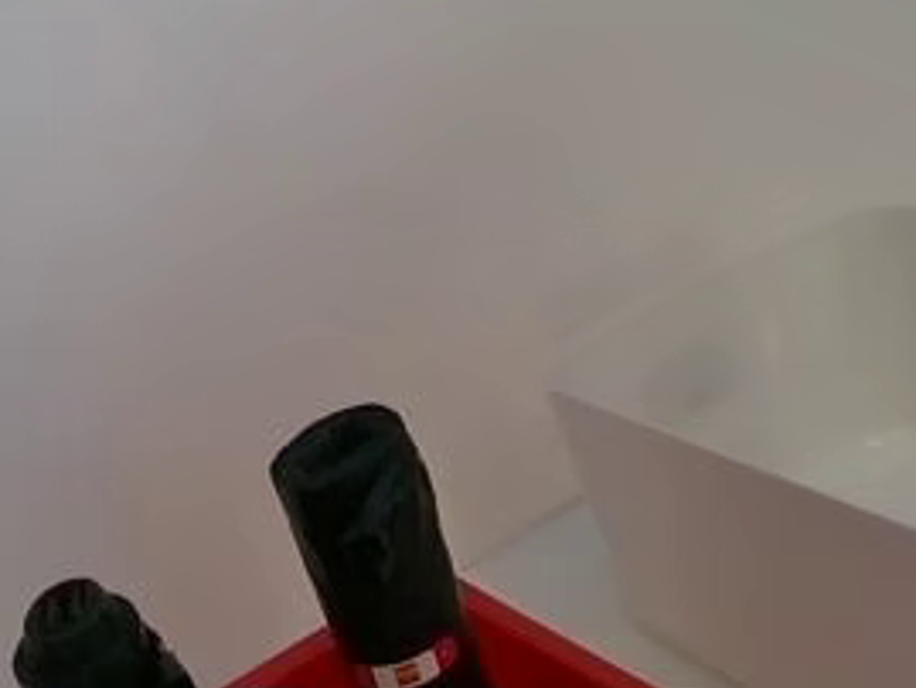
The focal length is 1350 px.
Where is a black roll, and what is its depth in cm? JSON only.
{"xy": [352, 475], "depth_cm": 39.6}
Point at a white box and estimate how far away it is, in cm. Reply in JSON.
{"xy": [842, 396], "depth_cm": 61.2}
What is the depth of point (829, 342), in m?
0.605
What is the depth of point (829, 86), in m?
0.698
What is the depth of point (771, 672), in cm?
47.1
